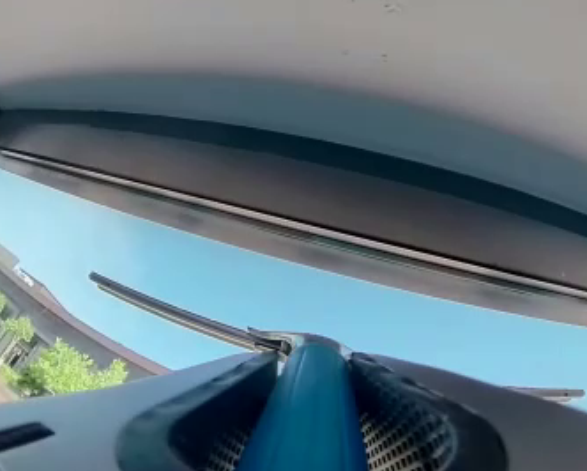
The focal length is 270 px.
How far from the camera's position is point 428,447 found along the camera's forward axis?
6.2 centimetres

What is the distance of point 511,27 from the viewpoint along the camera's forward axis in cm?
13.6

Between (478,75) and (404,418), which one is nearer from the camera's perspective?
(404,418)

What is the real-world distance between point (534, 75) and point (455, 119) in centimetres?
8.3

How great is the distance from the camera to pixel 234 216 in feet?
0.999

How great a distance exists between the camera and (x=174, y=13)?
21.3 centimetres

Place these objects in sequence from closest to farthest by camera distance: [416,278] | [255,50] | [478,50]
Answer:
1. [478,50]
2. [255,50]
3. [416,278]

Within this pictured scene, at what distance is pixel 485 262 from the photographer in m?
0.244

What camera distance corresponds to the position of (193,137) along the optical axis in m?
0.304

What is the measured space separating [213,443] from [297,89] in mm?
268

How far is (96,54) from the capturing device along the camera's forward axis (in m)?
0.267

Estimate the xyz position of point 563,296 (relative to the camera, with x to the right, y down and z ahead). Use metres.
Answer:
(0.321, 0.078, 0.225)

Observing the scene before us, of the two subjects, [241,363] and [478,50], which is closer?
[241,363]

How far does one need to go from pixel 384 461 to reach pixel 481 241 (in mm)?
244

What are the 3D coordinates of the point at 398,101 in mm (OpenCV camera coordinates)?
(96, -124, 216)

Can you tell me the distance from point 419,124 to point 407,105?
0.023 metres

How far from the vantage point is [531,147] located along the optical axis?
194 millimetres

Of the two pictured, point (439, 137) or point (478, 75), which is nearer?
point (478, 75)

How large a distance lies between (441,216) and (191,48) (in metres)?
0.317

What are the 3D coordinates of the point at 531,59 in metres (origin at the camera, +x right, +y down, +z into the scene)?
(0.196, -0.147, 0.145)

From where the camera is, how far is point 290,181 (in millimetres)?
281

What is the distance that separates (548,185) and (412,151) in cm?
16.1

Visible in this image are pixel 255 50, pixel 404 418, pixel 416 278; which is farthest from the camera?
pixel 416 278
